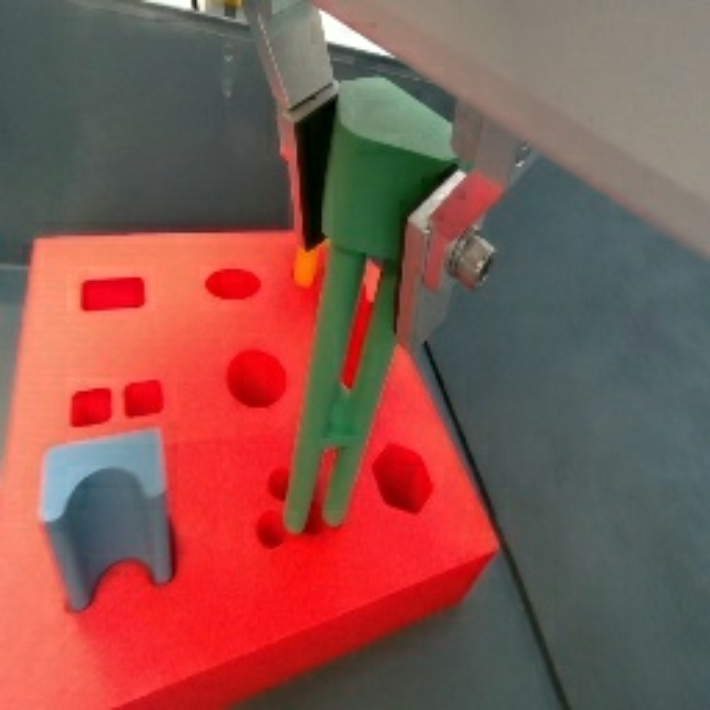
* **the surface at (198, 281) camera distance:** 295 millimetres
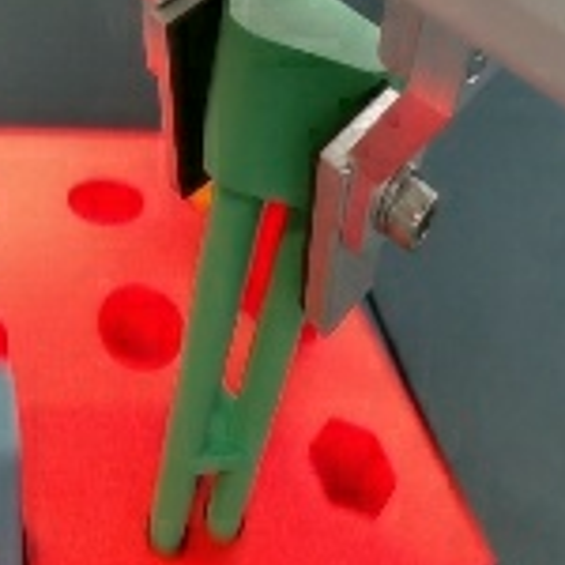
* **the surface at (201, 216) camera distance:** 300 millimetres
